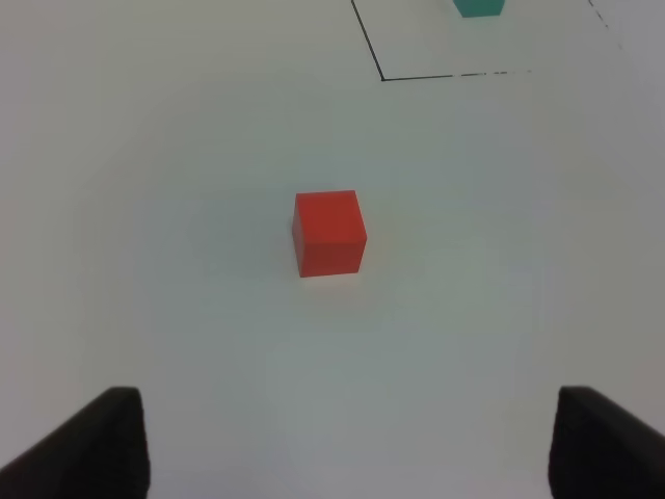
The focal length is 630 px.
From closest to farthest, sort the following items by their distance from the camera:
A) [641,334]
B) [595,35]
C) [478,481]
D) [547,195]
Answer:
[478,481] → [641,334] → [547,195] → [595,35]

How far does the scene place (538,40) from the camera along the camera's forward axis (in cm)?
48.5

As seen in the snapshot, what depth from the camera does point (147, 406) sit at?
0.951 feet

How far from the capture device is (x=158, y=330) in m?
0.313

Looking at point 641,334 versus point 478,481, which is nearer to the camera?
point 478,481

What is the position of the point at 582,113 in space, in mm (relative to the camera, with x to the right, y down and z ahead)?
(169, -97, 440)

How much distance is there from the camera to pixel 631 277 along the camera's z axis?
14.22 inches

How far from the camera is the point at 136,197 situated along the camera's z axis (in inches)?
14.13

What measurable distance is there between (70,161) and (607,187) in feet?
1.071

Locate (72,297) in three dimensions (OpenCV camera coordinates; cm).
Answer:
(-13.3, 2.2, 31.9)

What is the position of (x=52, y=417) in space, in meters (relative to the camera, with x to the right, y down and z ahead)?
(-0.128, 0.073, 0.284)

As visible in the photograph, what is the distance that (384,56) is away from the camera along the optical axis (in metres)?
0.456

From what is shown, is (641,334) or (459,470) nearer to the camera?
(459,470)

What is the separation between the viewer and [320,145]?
396 millimetres

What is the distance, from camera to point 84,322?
0.311 m

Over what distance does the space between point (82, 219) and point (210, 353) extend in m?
0.109

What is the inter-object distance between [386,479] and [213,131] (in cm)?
23.1

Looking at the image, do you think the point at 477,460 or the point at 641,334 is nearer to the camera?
the point at 477,460

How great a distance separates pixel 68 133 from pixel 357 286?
19.9 centimetres

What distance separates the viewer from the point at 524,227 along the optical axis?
0.374 meters

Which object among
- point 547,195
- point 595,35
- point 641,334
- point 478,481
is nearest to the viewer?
point 478,481

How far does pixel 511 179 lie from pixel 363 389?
17.3 cm

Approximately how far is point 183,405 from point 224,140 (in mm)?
171
